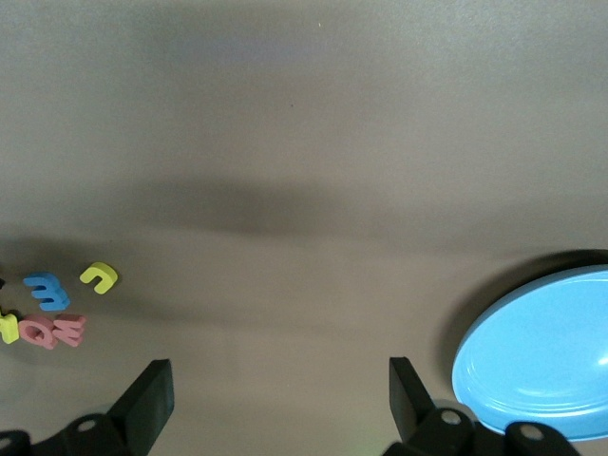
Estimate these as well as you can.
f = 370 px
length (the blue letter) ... 4 centimetres.
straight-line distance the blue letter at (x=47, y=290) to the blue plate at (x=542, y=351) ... 42 centimetres.
